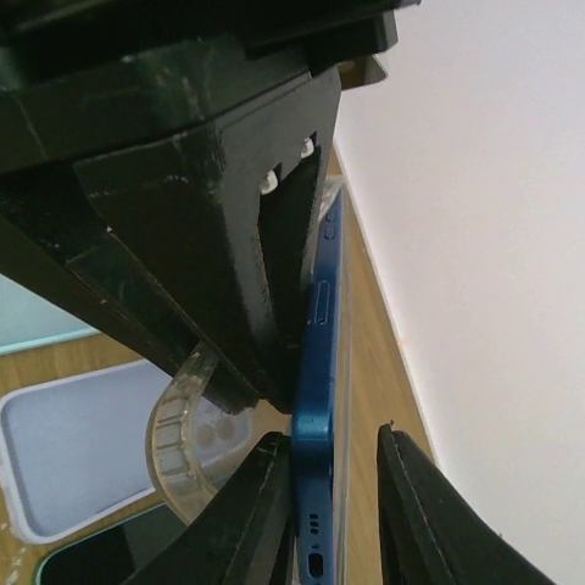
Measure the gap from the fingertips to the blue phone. Around 1.8 centimetres
